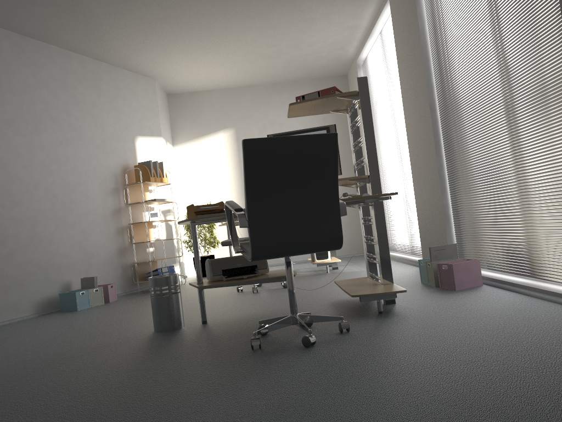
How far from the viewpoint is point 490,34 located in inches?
130

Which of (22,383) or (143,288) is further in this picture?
(143,288)

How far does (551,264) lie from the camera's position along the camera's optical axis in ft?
9.51

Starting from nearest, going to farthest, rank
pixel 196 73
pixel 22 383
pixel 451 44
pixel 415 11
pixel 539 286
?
1. pixel 22 383
2. pixel 539 286
3. pixel 451 44
4. pixel 415 11
5. pixel 196 73

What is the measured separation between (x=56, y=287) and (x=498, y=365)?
15.5 ft

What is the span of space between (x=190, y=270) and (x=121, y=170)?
2.25 m

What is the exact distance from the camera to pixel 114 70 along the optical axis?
6452 mm

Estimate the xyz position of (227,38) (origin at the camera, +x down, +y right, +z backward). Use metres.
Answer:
(-2.12, -0.66, -6.00)

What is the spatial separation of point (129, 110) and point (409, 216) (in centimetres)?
395

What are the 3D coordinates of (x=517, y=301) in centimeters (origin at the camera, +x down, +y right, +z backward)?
(54, 141, -290)

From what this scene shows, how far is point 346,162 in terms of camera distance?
8022 mm

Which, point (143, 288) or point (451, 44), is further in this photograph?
point (143, 288)

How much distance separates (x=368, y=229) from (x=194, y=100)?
5116 millimetres

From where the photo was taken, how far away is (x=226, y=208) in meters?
2.77

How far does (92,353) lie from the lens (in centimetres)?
289

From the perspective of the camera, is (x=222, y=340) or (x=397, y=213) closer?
(x=222, y=340)

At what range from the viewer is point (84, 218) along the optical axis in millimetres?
5697

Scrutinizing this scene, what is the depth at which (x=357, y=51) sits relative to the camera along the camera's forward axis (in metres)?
7.02

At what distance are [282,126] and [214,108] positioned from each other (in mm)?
1156

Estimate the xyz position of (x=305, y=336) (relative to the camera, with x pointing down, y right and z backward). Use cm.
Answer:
(62, 12, -241)

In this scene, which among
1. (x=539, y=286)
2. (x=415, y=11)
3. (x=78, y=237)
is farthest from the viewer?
(x=78, y=237)

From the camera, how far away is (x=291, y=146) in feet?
7.81

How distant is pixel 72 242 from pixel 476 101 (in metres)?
4.41
